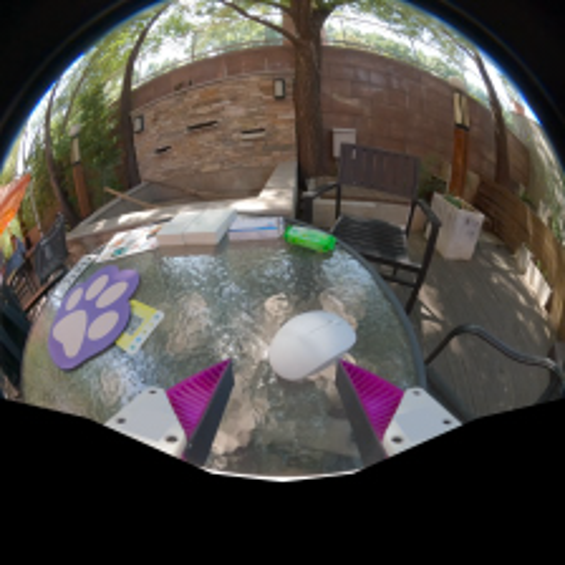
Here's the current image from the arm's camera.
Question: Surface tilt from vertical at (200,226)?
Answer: 88°

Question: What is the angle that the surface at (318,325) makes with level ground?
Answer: 6°

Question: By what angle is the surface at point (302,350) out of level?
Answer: 29°

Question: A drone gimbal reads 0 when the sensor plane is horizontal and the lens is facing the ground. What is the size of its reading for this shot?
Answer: 50°

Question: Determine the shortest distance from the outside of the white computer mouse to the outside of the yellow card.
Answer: 6 inches

